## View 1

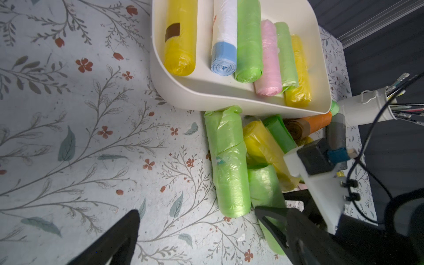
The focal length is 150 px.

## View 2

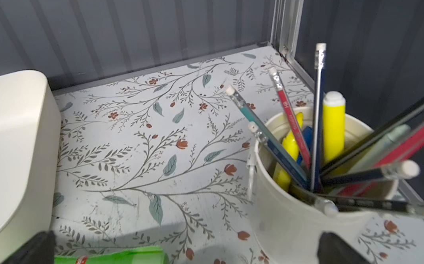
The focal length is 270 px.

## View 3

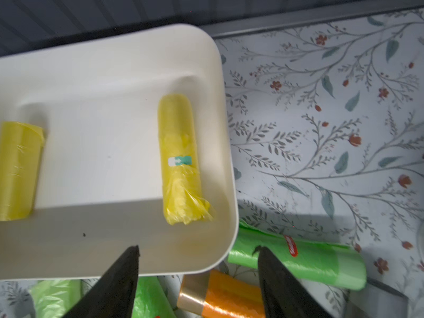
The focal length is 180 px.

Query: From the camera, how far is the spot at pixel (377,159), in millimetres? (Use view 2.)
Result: around 204 millimetres
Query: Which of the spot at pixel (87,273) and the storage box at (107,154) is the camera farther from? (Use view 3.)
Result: the storage box at (107,154)
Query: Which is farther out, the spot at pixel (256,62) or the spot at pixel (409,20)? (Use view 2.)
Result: the spot at pixel (256,62)
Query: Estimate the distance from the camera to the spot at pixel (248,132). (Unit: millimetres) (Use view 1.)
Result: around 238 millimetres
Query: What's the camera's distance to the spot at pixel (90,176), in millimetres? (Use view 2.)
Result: around 344 millimetres
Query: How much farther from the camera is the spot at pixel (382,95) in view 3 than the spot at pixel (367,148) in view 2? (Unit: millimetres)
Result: 48 millimetres
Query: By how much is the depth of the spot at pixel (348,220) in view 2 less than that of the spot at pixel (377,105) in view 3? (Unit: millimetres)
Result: 76 millimetres
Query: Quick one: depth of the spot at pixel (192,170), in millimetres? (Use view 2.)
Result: around 348 millimetres
